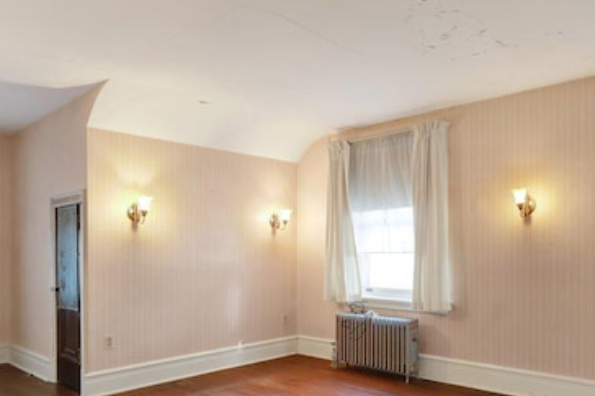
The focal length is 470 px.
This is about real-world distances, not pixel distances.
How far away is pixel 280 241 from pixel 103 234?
7.95 ft

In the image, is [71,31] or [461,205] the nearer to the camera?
[71,31]

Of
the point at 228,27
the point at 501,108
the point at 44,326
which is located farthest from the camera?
the point at 44,326

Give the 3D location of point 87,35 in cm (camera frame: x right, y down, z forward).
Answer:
(-151, -116, 376)

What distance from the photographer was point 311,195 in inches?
266

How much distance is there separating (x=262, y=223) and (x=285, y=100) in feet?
6.40

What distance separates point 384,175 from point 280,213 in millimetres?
1687

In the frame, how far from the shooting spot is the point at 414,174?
533 centimetres

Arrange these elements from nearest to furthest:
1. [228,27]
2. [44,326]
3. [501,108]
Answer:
[228,27] < [501,108] < [44,326]

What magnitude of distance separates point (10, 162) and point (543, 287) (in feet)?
22.6

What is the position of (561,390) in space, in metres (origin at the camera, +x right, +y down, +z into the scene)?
(2.48, 1.80, 3.99)

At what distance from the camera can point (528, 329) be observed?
14.1 ft

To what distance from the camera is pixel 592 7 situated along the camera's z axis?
10.1 ft

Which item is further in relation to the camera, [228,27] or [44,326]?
[44,326]

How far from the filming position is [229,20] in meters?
3.46

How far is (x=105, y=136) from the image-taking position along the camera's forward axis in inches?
204

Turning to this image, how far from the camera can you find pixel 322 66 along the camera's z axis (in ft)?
13.8

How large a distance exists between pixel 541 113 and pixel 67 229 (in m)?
5.08

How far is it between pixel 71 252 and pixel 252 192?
2.29m

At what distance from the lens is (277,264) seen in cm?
663

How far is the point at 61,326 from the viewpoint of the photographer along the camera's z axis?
534 centimetres

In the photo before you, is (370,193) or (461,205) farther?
(370,193)

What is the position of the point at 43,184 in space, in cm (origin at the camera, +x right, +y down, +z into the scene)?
(-300, -12, 596)
